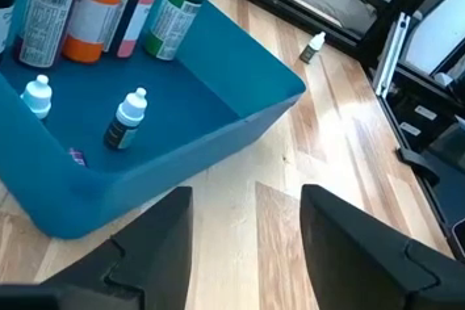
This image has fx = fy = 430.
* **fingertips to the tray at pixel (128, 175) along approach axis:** 9 centimeters.
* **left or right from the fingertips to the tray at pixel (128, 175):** Left.
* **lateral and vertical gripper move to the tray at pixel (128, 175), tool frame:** Left: 5 centimeters / down: 4 centimeters.
